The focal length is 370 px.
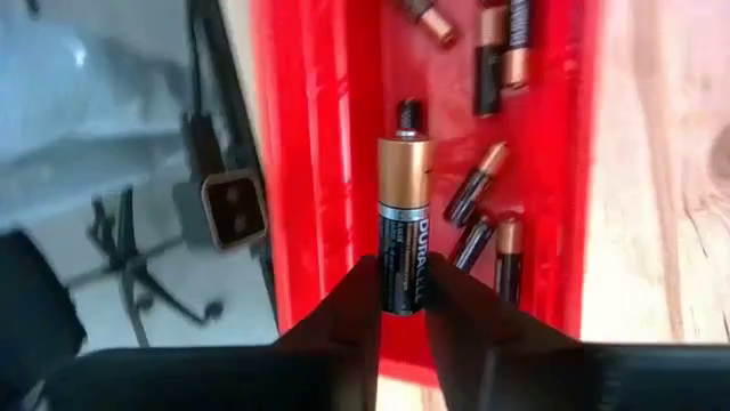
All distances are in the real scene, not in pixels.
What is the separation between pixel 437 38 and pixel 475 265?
0.125 meters

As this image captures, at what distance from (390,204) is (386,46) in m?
0.145

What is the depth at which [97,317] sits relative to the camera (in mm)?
405

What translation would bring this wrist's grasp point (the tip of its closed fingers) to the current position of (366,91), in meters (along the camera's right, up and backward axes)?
(-0.014, 0.079, -0.090)

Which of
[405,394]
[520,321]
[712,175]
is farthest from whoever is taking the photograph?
[405,394]

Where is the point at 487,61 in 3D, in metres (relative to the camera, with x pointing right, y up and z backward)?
(0.057, 0.072, -0.183)

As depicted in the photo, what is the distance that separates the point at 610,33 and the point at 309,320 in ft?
0.619

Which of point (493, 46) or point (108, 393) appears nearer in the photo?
point (108, 393)

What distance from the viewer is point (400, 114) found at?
0.208 meters

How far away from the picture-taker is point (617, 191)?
18.2 centimetres

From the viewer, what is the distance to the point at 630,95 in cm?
17.2

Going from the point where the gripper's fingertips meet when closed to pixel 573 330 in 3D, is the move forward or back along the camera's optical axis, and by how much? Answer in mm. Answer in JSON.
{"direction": "forward", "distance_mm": 59}

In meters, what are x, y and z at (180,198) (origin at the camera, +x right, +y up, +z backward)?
(-0.113, 0.005, -0.217)

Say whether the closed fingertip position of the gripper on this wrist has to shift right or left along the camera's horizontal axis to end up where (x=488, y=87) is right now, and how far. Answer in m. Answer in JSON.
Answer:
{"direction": "right", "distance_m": 0.048}

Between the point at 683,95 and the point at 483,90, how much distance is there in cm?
8.7

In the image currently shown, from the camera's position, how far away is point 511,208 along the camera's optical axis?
198 millimetres

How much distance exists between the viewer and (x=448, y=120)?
20.0 centimetres

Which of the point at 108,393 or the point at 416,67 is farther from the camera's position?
the point at 416,67

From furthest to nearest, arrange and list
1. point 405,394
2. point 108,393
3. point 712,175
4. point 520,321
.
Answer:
point 405,394
point 712,175
point 520,321
point 108,393

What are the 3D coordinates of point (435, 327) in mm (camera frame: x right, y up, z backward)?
(15, -29, -89)

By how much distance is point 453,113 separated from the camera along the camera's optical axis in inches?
7.82

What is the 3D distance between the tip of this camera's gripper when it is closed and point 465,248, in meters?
0.105

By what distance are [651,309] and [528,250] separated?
67 millimetres

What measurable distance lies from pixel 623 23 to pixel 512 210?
0.099m

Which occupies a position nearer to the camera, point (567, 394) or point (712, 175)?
point (567, 394)

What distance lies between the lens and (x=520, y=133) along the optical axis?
0.189m

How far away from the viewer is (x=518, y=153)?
19.1cm
